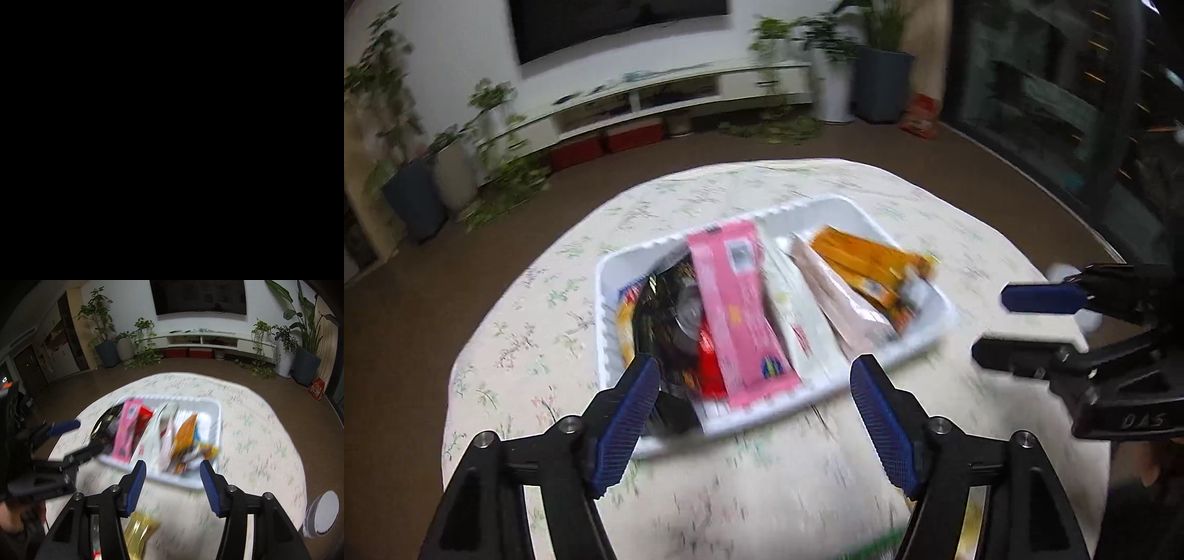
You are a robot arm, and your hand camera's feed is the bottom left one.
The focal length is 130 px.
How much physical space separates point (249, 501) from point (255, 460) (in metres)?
0.171

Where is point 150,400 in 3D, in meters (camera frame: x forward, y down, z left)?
(0.320, -0.072, 0.054)

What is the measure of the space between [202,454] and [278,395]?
1429mm

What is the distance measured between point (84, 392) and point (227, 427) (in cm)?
206.9

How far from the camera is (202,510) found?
0.169 metres

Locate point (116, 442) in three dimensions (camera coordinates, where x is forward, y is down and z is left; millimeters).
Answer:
(230, 25, 105)

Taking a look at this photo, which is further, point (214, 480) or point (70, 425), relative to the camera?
point (70, 425)

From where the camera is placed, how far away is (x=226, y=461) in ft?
0.701

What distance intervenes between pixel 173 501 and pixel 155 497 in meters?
0.029

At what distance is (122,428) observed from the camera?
227 mm

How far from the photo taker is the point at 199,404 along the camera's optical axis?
0.284m

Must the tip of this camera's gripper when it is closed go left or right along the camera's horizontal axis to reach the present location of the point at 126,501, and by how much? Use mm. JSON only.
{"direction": "left", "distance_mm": 29}

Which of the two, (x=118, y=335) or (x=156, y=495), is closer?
(x=156, y=495)

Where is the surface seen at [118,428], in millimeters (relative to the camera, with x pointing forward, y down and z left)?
(232, -2, 100)

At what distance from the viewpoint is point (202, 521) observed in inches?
6.16

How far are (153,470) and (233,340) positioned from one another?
195.5cm

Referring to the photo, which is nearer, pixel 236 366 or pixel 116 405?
pixel 116 405

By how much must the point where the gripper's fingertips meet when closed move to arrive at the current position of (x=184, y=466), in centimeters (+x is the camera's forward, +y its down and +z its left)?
(5.7, 1.7, -1.6)

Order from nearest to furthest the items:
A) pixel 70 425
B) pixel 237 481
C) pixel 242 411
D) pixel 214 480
1. pixel 214 480
2. pixel 70 425
3. pixel 237 481
4. pixel 242 411

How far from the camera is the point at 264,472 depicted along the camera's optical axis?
18.3cm

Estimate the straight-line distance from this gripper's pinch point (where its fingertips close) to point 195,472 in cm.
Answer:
7.3

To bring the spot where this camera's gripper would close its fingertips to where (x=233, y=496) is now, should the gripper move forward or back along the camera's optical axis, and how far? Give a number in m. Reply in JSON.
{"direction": "back", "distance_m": 0.061}

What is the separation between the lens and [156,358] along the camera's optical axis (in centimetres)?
173.1

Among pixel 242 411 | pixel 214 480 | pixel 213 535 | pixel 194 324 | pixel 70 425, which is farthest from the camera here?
pixel 194 324

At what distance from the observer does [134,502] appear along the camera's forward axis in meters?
0.078

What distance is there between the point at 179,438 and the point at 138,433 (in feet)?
0.264

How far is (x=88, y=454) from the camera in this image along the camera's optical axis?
11.7cm
